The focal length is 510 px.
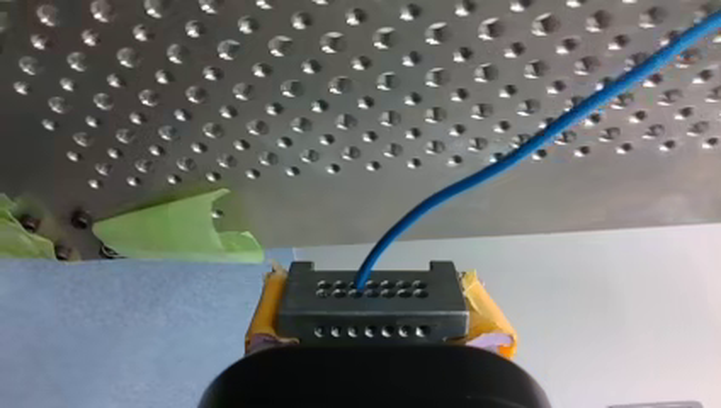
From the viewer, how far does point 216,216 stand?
0.928 feet

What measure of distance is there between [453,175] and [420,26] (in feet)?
0.289

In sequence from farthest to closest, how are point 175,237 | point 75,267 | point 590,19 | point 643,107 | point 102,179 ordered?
point 75,267, point 175,237, point 102,179, point 643,107, point 590,19

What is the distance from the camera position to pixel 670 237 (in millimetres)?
386

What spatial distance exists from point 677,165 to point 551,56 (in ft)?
0.344

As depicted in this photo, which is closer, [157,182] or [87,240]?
[157,182]

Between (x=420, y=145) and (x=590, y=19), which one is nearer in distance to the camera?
(x=590, y=19)

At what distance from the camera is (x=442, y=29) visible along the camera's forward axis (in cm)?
19.5

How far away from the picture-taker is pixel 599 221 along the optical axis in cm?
29.4

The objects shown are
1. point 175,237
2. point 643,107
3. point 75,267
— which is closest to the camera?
point 643,107

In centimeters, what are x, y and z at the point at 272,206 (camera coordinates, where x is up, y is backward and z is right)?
(0.6, -27.9, -4.9)

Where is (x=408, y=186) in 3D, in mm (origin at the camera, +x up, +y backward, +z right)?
(17, -267, 24)

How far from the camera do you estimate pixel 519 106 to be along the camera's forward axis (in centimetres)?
22.6

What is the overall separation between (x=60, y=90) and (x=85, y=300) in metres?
0.199

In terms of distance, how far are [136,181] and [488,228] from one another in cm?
19.4

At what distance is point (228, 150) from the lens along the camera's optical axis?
0.802 feet

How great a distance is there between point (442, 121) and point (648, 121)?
94 mm

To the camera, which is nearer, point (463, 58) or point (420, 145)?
point (463, 58)

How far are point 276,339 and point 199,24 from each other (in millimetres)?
134

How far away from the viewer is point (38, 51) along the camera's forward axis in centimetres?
20.0

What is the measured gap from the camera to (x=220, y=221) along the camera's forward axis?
287 millimetres

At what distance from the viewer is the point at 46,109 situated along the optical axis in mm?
223

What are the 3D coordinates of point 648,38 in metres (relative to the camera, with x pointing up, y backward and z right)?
(0.070, -0.199, 0.111)
